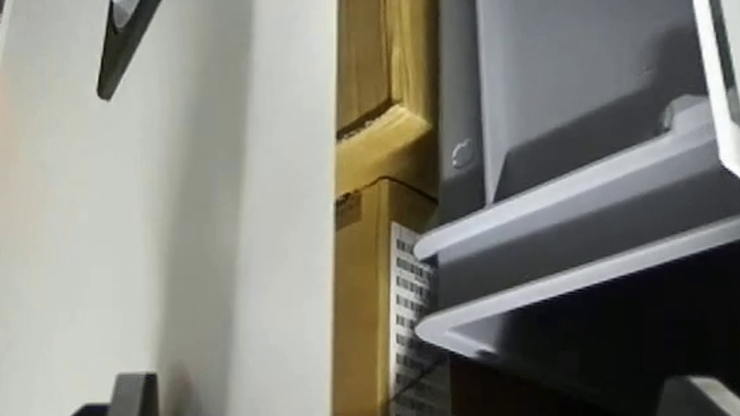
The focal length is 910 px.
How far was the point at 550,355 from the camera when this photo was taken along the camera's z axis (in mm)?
483

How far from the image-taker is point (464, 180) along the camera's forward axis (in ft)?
1.46

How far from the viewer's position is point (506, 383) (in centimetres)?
55.0

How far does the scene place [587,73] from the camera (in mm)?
418

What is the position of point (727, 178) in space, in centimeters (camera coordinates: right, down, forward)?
(12.5, -0.9, 35.2)

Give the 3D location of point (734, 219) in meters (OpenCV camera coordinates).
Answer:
(0.123, 0.005, 0.338)

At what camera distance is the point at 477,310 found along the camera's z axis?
41.0 cm

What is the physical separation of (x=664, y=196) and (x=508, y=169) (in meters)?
0.08

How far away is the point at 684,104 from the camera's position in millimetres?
362

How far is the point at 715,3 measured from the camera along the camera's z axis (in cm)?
32.9

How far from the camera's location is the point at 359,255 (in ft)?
1.76

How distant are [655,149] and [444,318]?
11.5 cm

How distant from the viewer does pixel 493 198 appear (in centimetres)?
42.2

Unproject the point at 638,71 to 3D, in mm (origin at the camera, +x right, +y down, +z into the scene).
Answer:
(106, -54, 399)

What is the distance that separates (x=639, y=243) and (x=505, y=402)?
20.4cm
